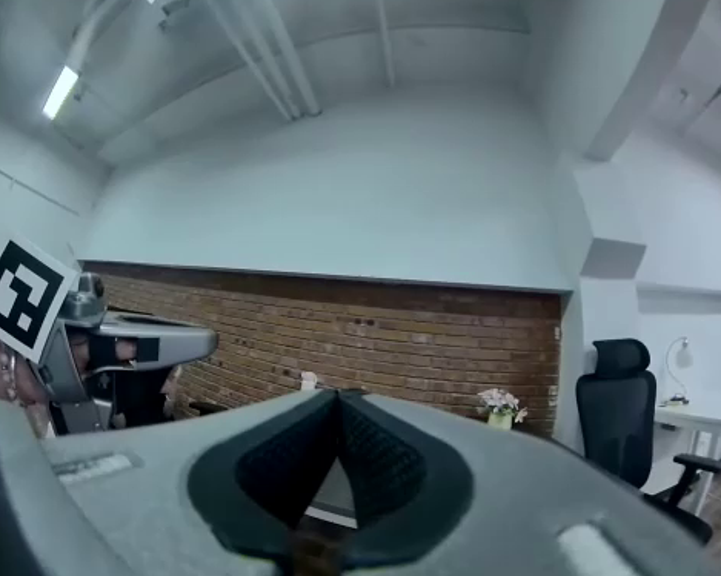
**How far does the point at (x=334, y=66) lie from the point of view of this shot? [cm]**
145.9 centimetres.

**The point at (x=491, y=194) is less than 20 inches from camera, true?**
No.

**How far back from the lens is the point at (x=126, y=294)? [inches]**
68.6 inches.

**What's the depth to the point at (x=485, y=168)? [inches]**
49.4 inches.

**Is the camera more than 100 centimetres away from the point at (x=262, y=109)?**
Yes.

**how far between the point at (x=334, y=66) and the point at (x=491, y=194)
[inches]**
65.0 inches.

